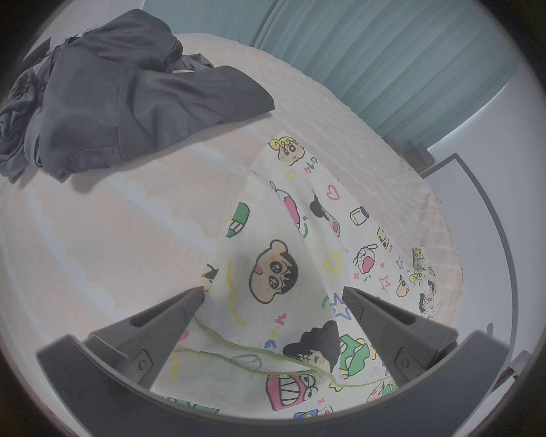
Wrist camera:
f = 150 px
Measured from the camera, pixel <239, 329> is 8 centimeters away.
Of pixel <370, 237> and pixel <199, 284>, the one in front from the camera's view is pixel <199, 284>.
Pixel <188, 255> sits 9 centimeters from the camera.
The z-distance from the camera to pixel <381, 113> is 90 centimeters.
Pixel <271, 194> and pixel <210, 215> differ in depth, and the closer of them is pixel <210, 215>.
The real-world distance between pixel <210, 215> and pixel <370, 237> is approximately 21 centimeters.
